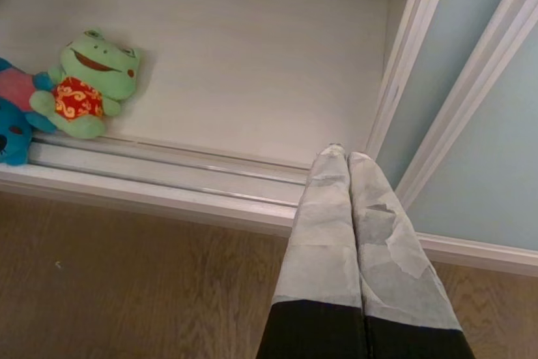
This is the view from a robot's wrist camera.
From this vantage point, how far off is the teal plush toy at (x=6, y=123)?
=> 67.8 cm.
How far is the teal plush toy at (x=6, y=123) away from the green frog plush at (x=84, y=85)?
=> 13.7 cm.
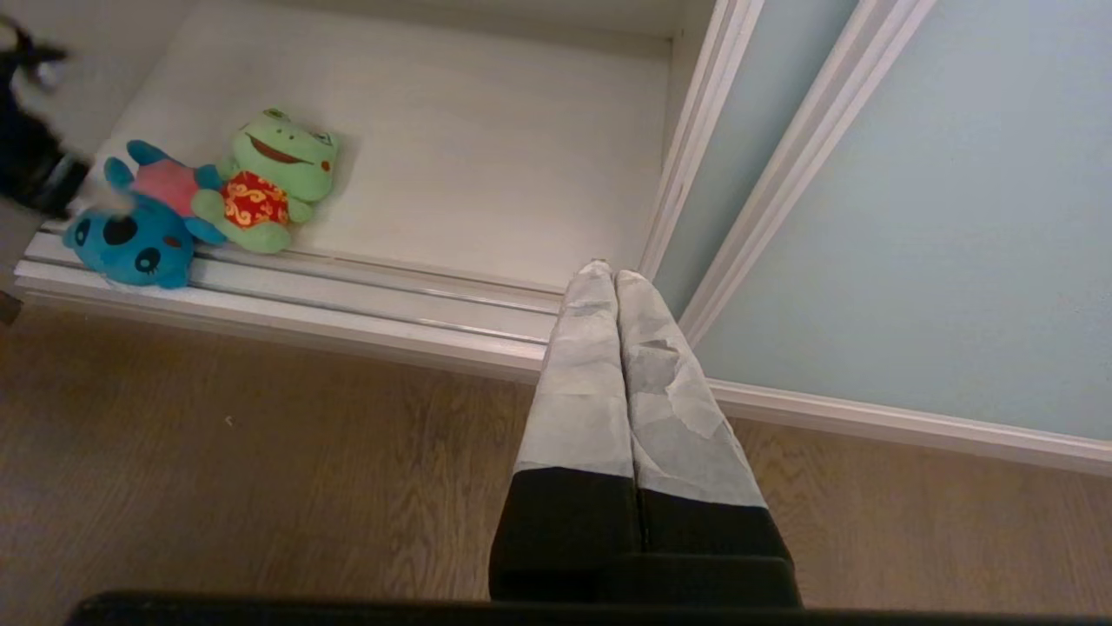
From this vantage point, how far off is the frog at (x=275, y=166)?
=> 71.0 cm.
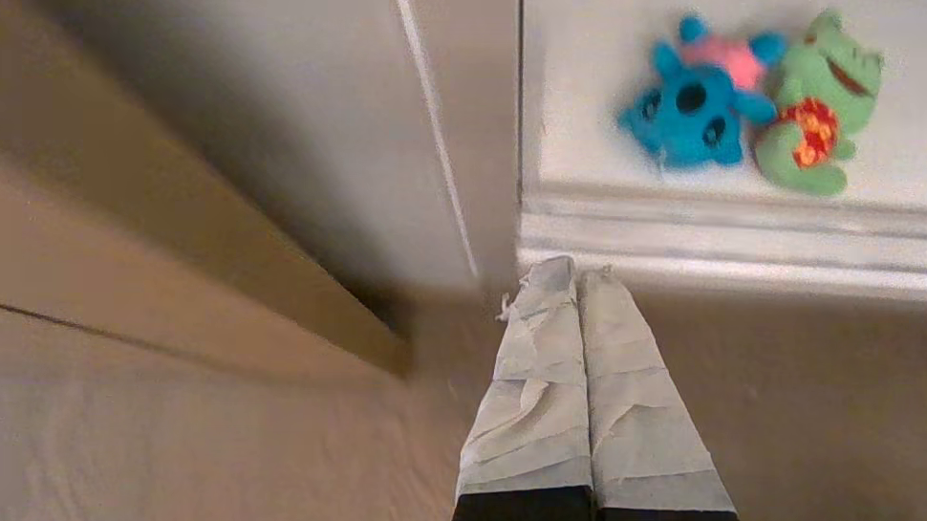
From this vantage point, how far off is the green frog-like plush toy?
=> 68.6 cm.
